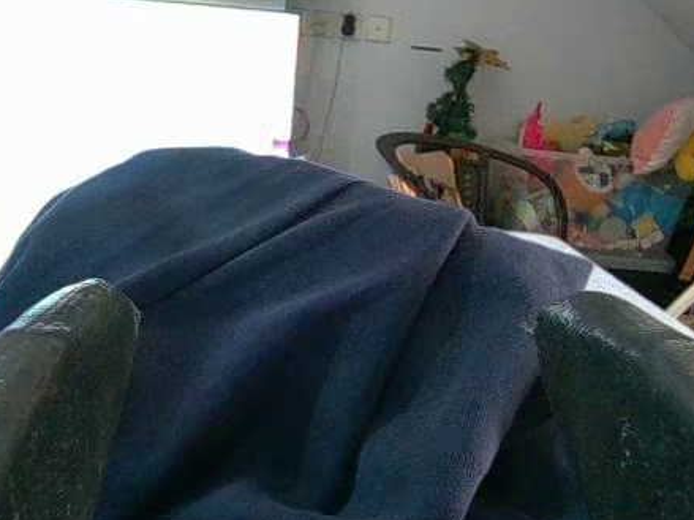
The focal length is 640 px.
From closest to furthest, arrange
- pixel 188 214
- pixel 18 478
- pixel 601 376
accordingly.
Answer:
pixel 18 478, pixel 601 376, pixel 188 214

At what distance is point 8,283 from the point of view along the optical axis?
19.2 centimetres

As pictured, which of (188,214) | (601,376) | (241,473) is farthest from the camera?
(188,214)

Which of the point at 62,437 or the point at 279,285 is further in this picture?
the point at 279,285

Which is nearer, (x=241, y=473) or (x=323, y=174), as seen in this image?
(x=241, y=473)

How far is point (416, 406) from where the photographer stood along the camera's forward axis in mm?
159

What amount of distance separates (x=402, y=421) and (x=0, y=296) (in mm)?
127

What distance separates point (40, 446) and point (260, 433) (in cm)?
10.2

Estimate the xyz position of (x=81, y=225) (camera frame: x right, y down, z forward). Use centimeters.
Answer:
(-9.2, -1.2, 21.5)

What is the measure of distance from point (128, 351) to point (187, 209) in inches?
5.48

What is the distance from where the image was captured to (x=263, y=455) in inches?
6.27

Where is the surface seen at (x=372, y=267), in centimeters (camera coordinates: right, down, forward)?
(0.7, 0.3, 18.9)

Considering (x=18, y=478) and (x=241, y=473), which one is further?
(x=241, y=473)

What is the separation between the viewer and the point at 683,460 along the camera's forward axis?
0.231 feet

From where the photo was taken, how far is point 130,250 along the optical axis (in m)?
0.209

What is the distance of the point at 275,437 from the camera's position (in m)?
0.162

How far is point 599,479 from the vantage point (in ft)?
0.281

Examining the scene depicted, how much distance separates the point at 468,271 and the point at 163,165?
13.0 centimetres

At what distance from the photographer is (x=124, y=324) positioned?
94 millimetres

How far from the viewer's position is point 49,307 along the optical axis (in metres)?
0.083

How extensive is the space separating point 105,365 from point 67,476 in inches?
0.69

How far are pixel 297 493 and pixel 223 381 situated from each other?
0.111 ft

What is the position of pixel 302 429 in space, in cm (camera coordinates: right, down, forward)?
(-1.2, 4.4, 16.3)
